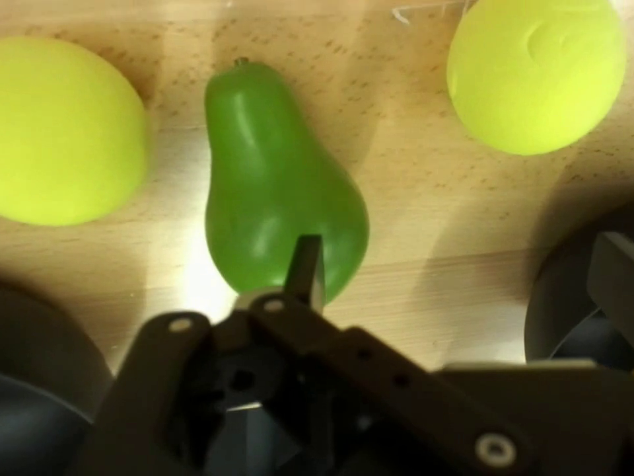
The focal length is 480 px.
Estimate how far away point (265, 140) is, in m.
0.161
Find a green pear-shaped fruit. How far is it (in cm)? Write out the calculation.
Position in the image: (267, 179)
Edge pixels: (210, 182), (352, 181)
Size in pixels = √((352 − 210)² + (182 − 181)²) = 142 px
Actual size ≈ 5.0 cm
Distance from the camera = focal length × actual size / size in pixels = 480 × 5.0 / 142 = 16.9 cm
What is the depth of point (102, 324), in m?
0.249
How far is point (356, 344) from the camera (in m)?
0.090
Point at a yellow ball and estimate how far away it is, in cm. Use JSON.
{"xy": [49, 132], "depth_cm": 14.6}
